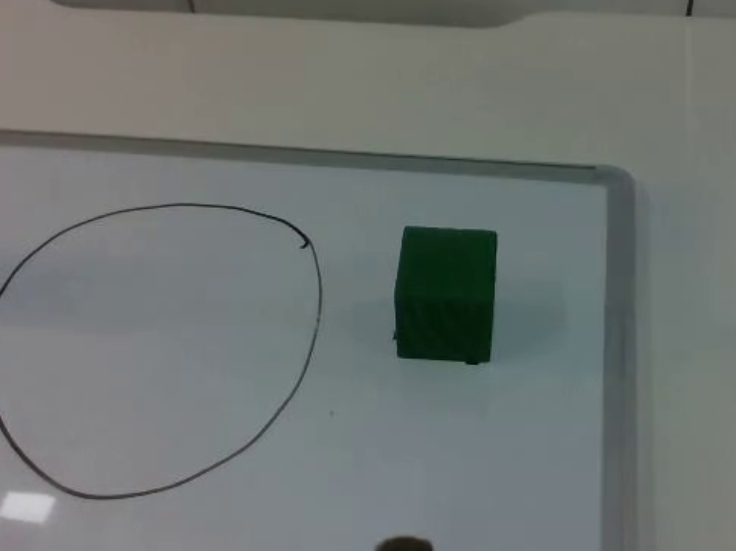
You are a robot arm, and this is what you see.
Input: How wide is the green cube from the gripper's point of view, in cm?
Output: About 4.8 cm.
